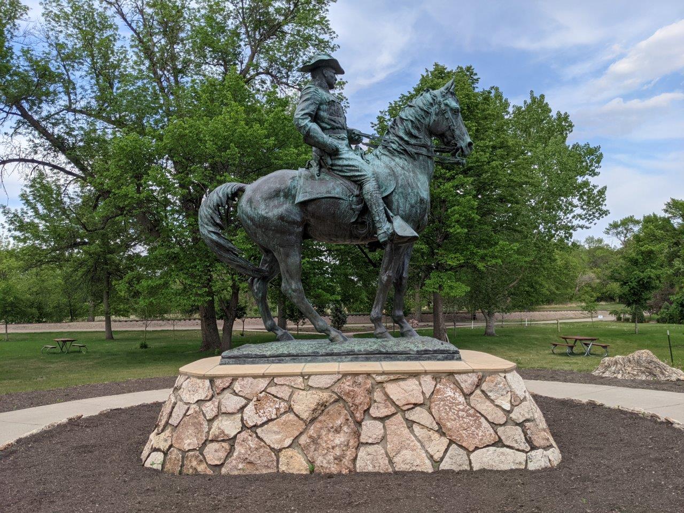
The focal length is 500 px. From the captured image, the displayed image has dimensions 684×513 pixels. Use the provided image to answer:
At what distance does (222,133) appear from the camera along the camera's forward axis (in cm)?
1549

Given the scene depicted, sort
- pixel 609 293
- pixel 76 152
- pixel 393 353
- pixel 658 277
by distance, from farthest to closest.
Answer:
pixel 609 293, pixel 658 277, pixel 76 152, pixel 393 353

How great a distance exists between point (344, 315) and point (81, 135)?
14.8 meters

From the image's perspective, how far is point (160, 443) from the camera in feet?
15.8

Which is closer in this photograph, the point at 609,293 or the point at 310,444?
the point at 310,444

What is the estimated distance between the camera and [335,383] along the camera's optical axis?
15.5 feet

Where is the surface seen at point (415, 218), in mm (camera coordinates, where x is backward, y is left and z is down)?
(-5578, -817, -425)

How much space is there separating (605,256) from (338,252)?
65.6 m

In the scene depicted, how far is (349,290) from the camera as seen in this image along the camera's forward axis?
724 inches

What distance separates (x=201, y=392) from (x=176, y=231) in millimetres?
12242

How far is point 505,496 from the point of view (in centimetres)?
381

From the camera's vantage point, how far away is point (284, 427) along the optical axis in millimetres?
4629

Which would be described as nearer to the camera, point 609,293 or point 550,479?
point 550,479

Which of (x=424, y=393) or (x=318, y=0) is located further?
(x=318, y=0)

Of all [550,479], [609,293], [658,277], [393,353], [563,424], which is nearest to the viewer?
[550,479]

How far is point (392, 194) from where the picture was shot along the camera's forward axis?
214 inches

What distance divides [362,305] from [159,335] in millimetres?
17748

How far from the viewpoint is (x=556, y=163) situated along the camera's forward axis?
1043 inches

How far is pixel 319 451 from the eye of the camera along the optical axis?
14.9 ft

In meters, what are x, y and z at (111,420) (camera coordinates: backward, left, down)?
(-6.93, 3.19, 2.26)

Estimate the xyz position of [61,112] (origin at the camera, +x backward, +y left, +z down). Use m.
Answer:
(-19.14, 10.72, -5.50)

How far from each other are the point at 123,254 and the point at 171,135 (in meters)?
9.00

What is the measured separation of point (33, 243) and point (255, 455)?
20485mm
